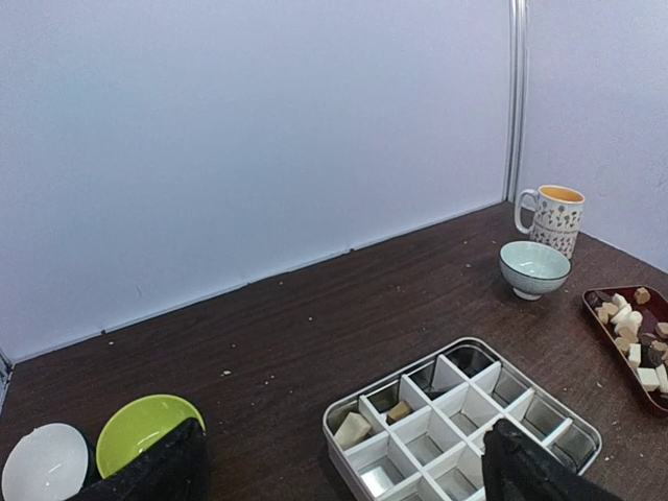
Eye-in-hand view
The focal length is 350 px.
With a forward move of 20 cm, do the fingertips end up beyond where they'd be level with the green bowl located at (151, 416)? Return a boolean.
true
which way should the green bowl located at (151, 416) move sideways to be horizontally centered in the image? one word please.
right
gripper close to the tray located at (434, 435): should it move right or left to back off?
left
